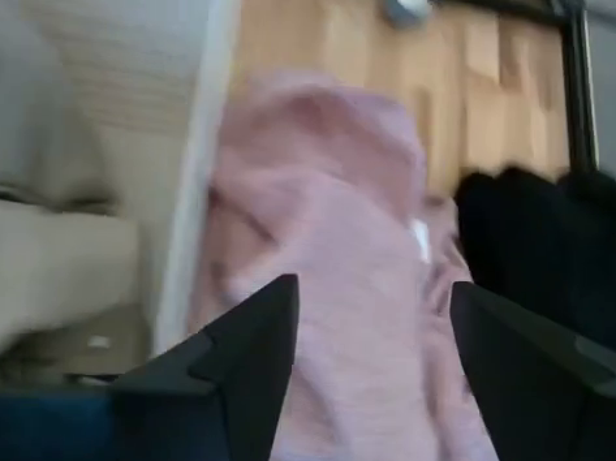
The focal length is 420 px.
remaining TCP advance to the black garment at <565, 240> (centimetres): 24.4
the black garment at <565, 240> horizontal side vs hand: right
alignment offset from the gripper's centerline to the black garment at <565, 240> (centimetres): 18.9 right, then 7.5 down
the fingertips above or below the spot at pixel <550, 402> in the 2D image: above
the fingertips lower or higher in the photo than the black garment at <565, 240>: lower
